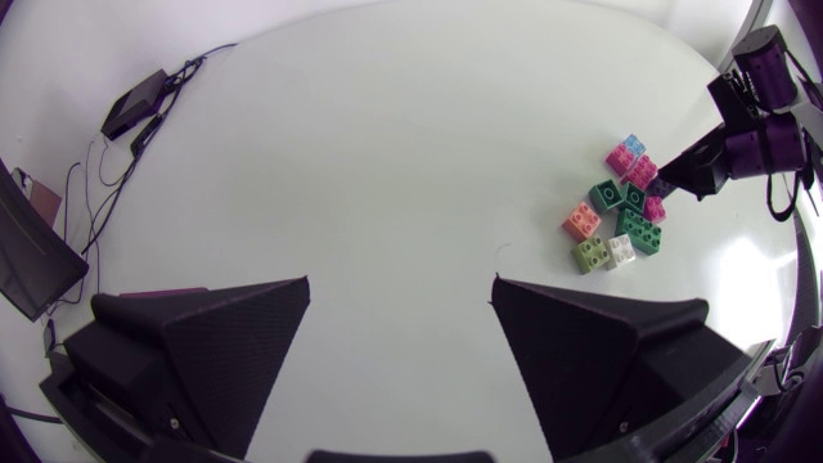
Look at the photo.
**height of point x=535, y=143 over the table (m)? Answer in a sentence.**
Its height is 0.00 m.

